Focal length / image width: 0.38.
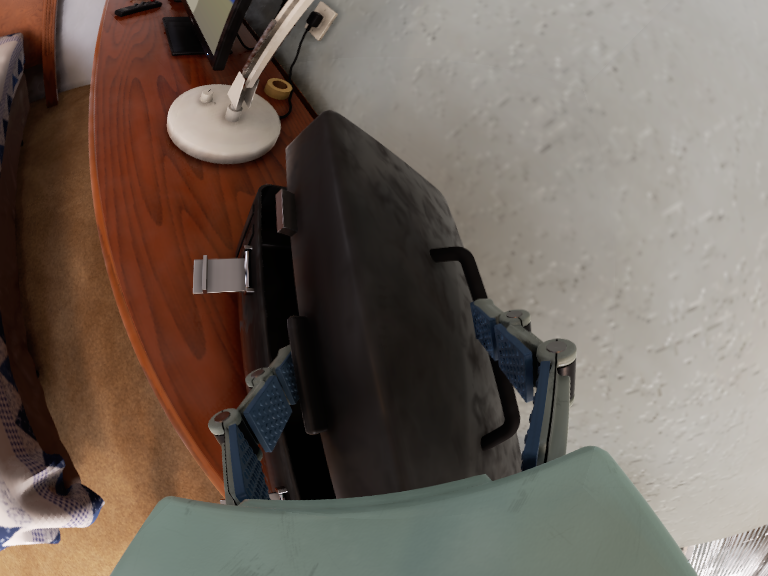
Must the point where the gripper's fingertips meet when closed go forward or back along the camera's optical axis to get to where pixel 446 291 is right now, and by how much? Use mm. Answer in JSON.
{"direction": "forward", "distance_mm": 72}

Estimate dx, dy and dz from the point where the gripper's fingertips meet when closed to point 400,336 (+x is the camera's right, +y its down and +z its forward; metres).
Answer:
(0.008, -0.009, -0.005)

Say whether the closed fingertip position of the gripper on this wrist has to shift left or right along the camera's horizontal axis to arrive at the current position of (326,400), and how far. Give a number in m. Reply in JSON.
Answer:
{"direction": "left", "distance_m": 0.034}

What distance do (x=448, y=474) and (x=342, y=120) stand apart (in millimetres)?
264

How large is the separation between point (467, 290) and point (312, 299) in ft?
0.551

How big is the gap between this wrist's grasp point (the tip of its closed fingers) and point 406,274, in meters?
0.054

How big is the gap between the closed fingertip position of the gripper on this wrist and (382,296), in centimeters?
3.2

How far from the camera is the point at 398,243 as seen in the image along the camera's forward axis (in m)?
0.202

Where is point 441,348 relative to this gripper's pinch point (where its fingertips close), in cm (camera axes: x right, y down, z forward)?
(3.8, 0.5, 2.8)

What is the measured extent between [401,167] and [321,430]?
9.43 inches

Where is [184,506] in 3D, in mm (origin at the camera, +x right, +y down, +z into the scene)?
(-41, 45, 39)

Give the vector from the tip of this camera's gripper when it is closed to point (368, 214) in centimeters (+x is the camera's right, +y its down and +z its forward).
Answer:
(-1.2, -8.3, 1.8)

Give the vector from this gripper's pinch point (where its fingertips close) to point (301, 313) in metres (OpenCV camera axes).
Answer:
(-0.053, -0.020, 0.011)

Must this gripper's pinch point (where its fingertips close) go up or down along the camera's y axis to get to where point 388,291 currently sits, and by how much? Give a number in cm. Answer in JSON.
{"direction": "up", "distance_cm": 3.4}

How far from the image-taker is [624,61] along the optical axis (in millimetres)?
218

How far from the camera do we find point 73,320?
0.619 m

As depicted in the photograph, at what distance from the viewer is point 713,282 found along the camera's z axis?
9.29 inches

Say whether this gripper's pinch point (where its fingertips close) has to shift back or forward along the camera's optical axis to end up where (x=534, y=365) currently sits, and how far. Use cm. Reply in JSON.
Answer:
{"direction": "back", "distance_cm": 5.9}

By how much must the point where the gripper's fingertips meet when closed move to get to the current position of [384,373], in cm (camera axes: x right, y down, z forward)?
(-0.1, 0.6, -2.7)

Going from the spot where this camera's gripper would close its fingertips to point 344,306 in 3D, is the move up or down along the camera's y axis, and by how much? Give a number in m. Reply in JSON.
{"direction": "up", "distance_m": 0.026}
